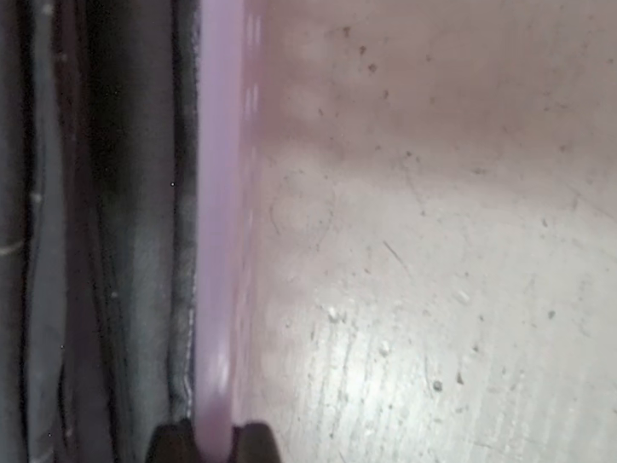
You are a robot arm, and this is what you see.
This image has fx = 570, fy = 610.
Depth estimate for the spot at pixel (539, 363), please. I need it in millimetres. 169 millimetres
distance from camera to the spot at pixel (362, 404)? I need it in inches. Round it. 7 inches
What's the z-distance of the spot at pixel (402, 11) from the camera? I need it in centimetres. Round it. 15 centimetres
